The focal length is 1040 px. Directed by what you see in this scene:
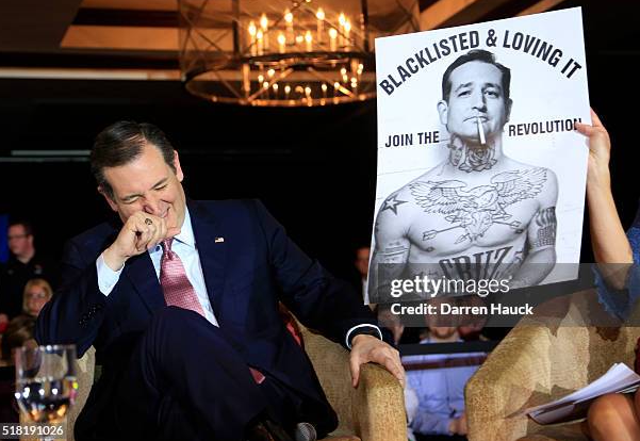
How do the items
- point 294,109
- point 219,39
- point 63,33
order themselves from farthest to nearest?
point 294,109 > point 63,33 > point 219,39

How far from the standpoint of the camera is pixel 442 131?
2.52 meters

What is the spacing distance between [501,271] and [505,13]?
17.0 ft

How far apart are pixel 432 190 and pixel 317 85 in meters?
4.43

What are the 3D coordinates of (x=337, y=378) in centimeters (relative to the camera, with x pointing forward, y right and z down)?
(288, 5, 44)

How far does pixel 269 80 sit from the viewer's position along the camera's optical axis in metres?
6.33

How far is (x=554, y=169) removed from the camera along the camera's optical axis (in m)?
2.44

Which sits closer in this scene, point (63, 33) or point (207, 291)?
point (207, 291)

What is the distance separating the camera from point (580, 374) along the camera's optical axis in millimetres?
2754

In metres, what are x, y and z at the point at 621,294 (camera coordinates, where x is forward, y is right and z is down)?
(2.59, 0.75, 0.18)

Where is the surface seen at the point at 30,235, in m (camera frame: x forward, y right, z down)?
(7.66, -2.13, 0.11)

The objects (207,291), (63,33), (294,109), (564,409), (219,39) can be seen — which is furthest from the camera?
(294,109)

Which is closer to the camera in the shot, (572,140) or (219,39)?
(572,140)

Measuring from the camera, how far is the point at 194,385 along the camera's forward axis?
2.30 metres

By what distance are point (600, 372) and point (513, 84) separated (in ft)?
2.70

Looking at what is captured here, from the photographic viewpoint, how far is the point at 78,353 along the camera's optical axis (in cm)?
265

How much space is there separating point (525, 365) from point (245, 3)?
11.4ft

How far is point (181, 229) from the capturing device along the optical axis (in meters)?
2.78

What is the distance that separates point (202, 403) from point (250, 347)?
409 millimetres

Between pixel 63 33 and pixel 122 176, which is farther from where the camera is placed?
pixel 63 33

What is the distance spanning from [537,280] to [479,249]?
153 mm

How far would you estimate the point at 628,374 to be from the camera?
2209 millimetres

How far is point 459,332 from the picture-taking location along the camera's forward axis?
5.60 metres
